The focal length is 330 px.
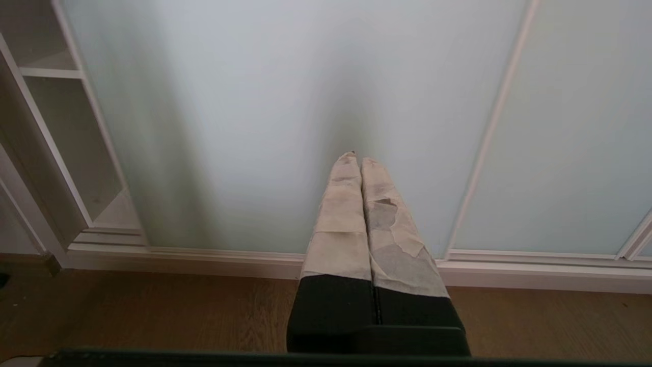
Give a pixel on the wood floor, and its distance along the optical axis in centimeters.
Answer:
(153, 315), 82.2 centimeters

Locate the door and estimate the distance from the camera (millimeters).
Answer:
[285,102], 648 millimeters

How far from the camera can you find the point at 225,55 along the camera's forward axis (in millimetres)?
597

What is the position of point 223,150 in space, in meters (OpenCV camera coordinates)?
(-0.226, -0.078, 0.715)

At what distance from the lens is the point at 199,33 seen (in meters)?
0.576

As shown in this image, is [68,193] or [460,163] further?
[68,193]

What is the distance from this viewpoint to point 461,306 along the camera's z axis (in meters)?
0.859

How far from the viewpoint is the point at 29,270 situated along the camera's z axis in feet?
2.947

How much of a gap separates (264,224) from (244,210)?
63 millimetres

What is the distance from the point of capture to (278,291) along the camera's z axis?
2.943 ft

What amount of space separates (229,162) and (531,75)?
630mm

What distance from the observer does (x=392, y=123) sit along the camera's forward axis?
666 mm

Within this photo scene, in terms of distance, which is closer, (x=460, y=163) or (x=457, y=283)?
(x=460, y=163)

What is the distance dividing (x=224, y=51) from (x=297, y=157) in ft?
0.830

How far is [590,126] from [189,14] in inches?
31.24

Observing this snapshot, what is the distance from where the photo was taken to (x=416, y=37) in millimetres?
569

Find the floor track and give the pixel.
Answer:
[203, 253]

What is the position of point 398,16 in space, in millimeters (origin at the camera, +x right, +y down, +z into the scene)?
(119, -287, 550)

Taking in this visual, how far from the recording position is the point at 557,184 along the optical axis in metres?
0.739
